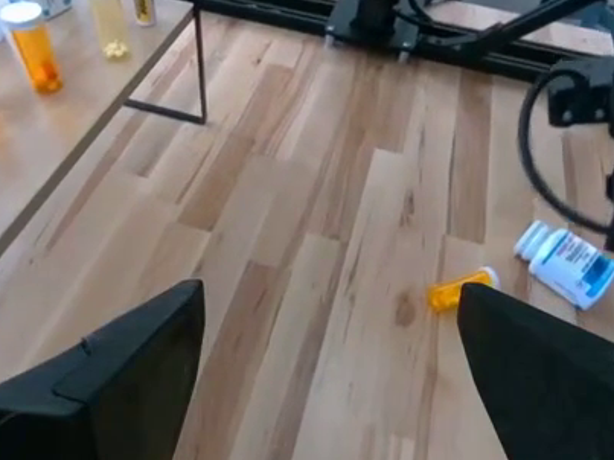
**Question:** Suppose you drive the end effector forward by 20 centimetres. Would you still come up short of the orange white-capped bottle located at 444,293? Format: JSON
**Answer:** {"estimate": true}

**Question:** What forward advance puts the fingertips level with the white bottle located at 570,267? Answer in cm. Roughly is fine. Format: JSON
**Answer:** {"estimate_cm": 31}

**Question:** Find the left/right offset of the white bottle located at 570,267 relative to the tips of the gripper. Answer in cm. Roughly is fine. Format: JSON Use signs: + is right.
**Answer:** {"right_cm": 24}

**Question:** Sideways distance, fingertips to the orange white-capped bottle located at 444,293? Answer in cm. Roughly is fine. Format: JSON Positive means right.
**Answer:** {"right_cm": 12}

